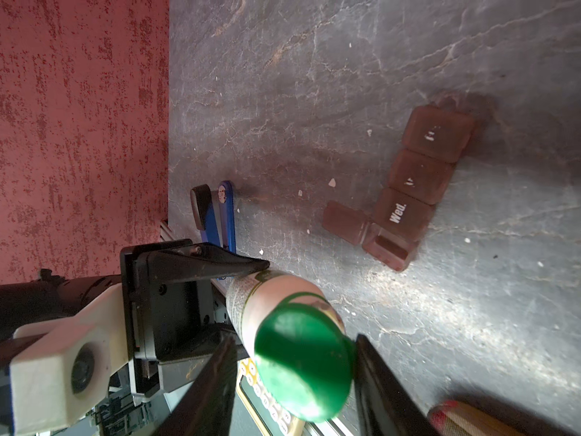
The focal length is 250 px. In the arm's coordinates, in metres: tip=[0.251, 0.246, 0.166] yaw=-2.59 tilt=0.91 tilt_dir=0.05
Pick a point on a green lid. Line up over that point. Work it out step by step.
Green lid: pixel (303, 350)
Where the gripper would land: (292, 349)
Offset right in the picture ≈ 0.006 m
Offset up in the picture ≈ 0.002 m
Picture right, in the arm's axes = (cos(yaw), sin(yaw)) = (cos(-2.59), sin(-2.59)) = (-0.852, -0.524)
Picture up, in the arm's axes = (-sin(yaw), cos(yaw)) = (0.524, -0.852)
Move = offset right × picture right + offset up × picture up = 0.006 × (-0.852, -0.524) + 0.002 × (0.524, -0.852) = (-0.004, -0.005) m
Goal = tip + move = (0.251, 0.246) + (-0.004, -0.005) = (0.247, 0.241) m
Length of the move = √((-0.004)² + (-0.005)²) = 0.006 m
Already lined up (within 0.02 m)? 0.006 < 0.02, so yes
